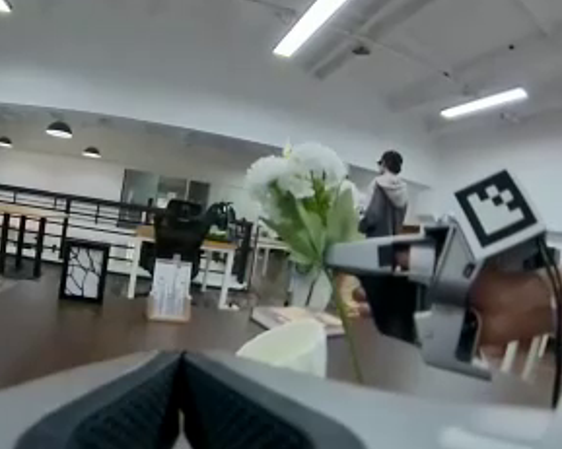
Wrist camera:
From this vantage point, how far off is the surface at (105, 185)? Report lengths in meters. Leave out the unit.

4.45

Camera distance of the surface at (185, 8)? Report lengths in meters. Leave out the unit.

3.00

Out of the surface at (177, 187) and the surface at (286, 96), which one is the farther away?

surface at (177, 187)

camera to the surface at (102, 166) distance pls
Report lengths in meters. Leave out the unit.

4.37

Quick one: depth of the surface at (65, 362)? Report lengths in meters. Leave out the unit.

0.35

Estimate the camera's range to the surface at (226, 214). Report lengths in meters. Leave out the unit.

2.88

how far is the surface at (102, 166) from the surface at (65, 362) in real life
Report lengths in meters. Leave out the unit.

5.03

